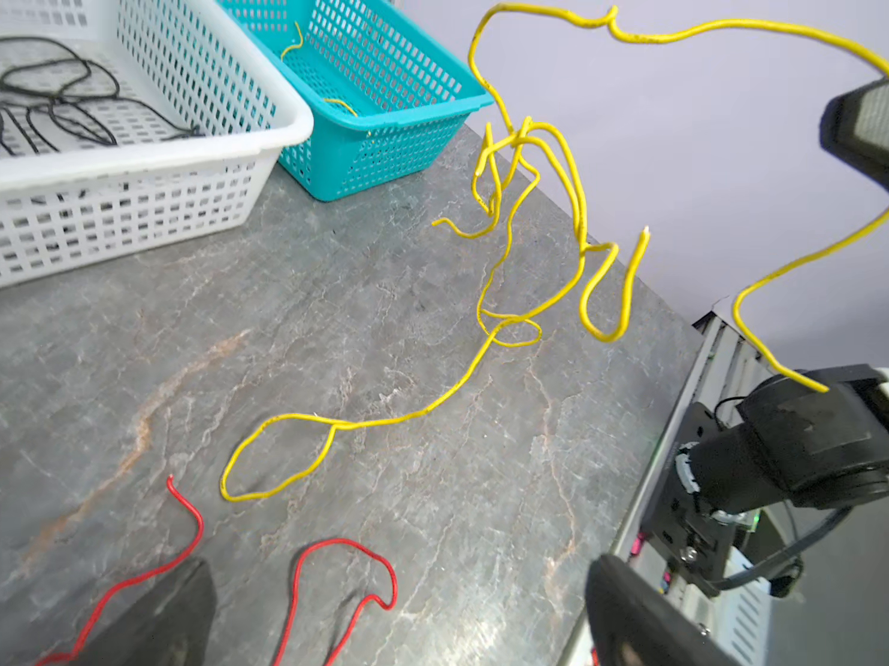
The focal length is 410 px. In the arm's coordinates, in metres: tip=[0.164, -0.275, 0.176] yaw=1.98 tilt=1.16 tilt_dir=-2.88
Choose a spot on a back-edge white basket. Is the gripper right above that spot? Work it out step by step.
Back-edge white basket: at (8, 220)
Where the gripper would land: (284, 650)
Error right in the picture ~ -0.182 m
Error up in the picture ~ 0.167 m
Picture right, in the arm's axes = (cos(yaw), sin(yaw)) = (cos(1.98), sin(1.98)) = (-0.398, 0.917)
Picture up, in the arm's axes = (-sin(yaw), cos(yaw)) = (-0.917, -0.398)
Move = error right * picture right + error up * picture up = -0.182 * (-0.398, 0.917) + 0.167 * (-0.917, -0.398) = (-0.081, -0.233) m
Goal = tip + move = (0.164, -0.275) + (-0.081, -0.233) = (0.083, -0.508) m
Distance to move = sqrt((-0.081)**2 + (-0.233)**2) = 0.247 m
Lined up (within 0.02 m)? 0.247 >= 0.02, so no
